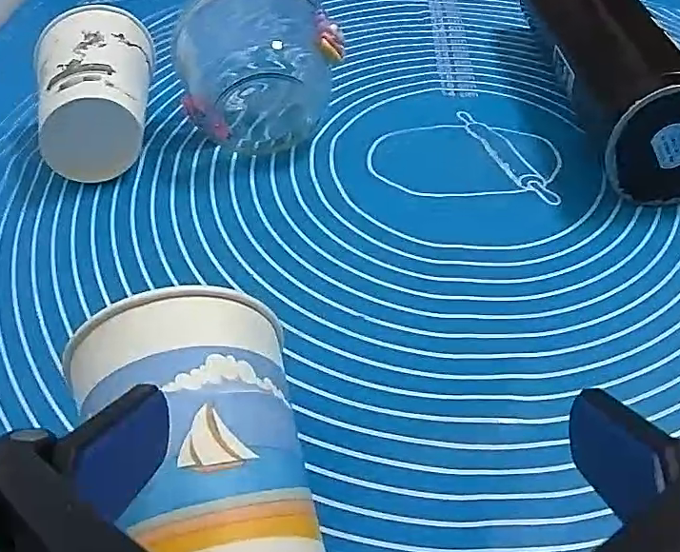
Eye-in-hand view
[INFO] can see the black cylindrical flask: Yes
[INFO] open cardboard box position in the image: Can't see any open cardboard box
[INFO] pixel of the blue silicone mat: (x=467, y=292)
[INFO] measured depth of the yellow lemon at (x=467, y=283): Not in view
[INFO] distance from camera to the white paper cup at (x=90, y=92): 0.301 meters
